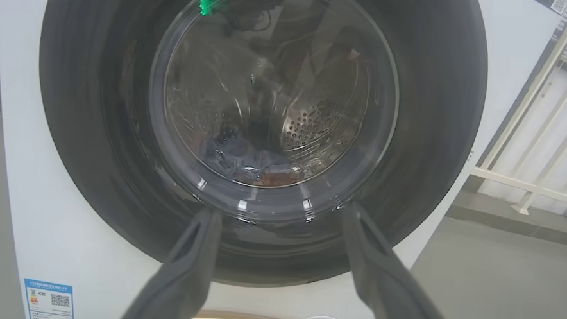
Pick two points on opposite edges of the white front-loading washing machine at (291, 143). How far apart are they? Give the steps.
True size ≈ 57.6 cm
Edges: (5, 143), (487, 143)
Size in pixels = 487 − 5 = 482 px
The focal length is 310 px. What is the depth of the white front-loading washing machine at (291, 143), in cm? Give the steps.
Distance = focal length × true size / size in pixels = 310 × 57.6 / 482 = 37.0 cm
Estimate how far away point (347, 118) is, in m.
0.396
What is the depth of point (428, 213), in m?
0.403
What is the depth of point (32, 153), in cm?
33.9
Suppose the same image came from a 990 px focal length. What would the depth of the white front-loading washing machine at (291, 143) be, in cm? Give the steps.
Distance = focal length × true size / size in pixels = 990 × 57.6 / 482 = 118.3 cm
